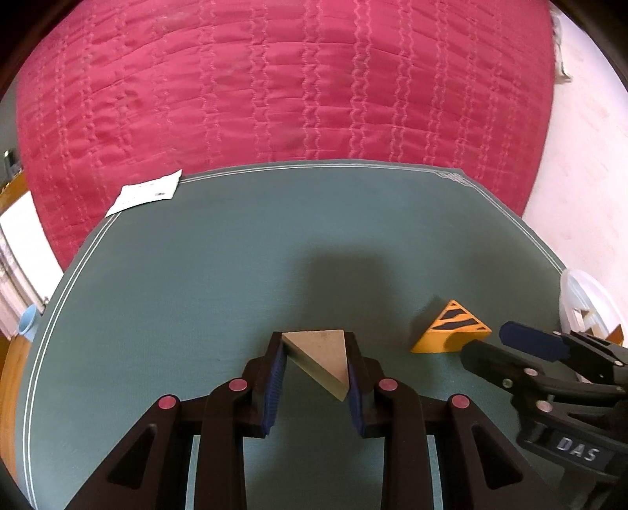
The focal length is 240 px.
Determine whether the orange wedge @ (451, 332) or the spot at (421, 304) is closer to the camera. orange wedge @ (451, 332)
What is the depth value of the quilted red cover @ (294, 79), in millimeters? 323
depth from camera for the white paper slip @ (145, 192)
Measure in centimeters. 31.3
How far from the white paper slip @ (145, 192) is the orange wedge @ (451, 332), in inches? 17.5
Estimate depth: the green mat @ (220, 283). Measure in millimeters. 186
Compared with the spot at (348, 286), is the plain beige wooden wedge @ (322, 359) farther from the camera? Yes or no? no
